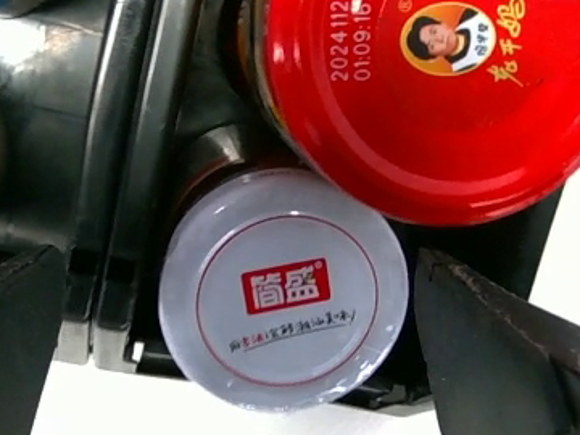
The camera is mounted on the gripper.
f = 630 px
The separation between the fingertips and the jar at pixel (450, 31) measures 7.4 cm.
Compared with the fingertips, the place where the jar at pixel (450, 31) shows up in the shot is higher.
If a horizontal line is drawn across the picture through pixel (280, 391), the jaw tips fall above it.
